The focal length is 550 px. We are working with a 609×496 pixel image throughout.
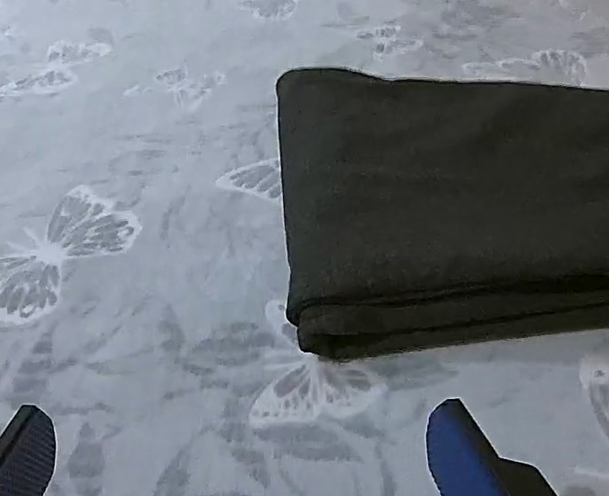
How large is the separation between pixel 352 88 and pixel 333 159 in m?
0.080

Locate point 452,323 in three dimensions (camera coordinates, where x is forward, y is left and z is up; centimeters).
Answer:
(25.8, -7.1, -3.5)

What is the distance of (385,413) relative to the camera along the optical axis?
0.232 m

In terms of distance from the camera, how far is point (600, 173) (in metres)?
0.291

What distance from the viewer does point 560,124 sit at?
0.327 m

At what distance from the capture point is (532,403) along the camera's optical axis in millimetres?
231

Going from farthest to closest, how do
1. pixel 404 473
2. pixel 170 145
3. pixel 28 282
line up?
1. pixel 170 145
2. pixel 28 282
3. pixel 404 473

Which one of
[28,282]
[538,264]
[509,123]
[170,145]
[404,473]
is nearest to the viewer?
[404,473]

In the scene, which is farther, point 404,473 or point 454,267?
point 454,267

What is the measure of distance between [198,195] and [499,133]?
0.190 m

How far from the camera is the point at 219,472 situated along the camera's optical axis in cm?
21.5

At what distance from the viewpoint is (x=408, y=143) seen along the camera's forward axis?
31.9 centimetres

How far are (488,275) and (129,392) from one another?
0.568ft

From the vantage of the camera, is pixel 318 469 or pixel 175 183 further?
pixel 175 183

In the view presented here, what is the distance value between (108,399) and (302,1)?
0.469 meters

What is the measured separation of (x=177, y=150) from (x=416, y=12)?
0.306 metres

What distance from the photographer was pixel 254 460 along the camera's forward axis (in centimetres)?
21.9

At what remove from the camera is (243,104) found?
1.354ft

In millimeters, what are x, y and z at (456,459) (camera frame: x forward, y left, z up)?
(109, -33, -44)

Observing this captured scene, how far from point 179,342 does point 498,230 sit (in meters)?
0.166

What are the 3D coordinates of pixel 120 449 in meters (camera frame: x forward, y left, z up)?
(0.221, 0.079, -0.088)

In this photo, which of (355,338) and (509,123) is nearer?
(355,338)

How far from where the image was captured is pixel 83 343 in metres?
0.262
